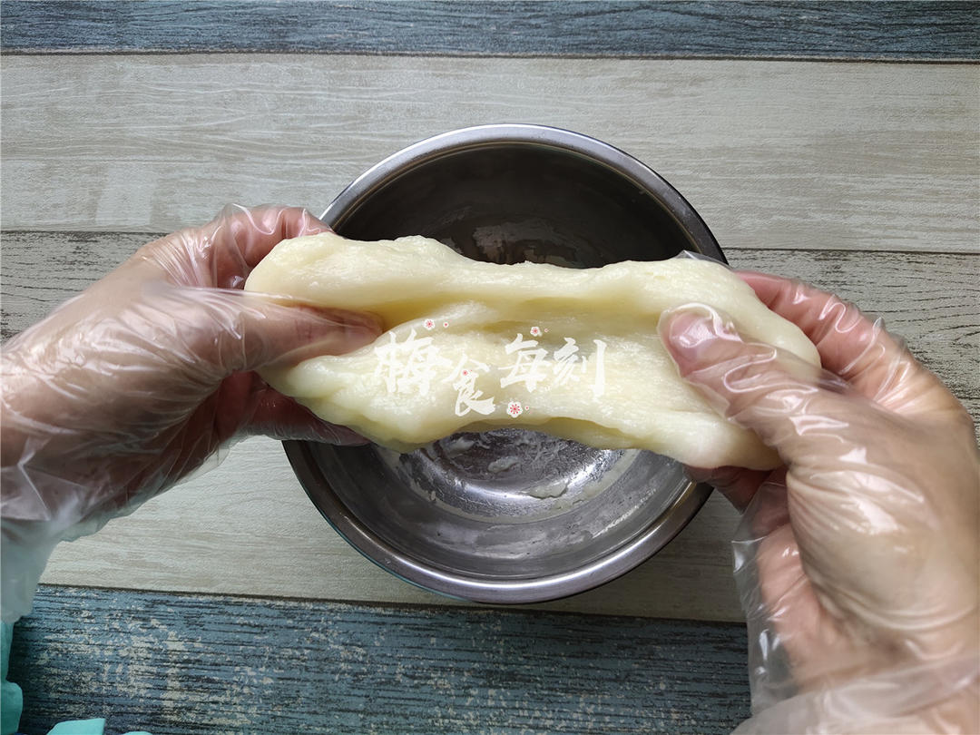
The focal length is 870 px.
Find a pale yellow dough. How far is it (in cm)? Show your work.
Position in the image: (500, 367)
Edges: (245, 284), (818, 363)
Apparent span = √((818 - 245)² + (363 - 284)²) = 578 px
Actual span ≈ 24.9 cm
Depth = focal length · actual span / apparent span = 870 · 24.9 / 578 = 37.5 cm
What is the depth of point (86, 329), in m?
0.349
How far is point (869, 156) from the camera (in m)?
0.495
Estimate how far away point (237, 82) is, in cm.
51.5
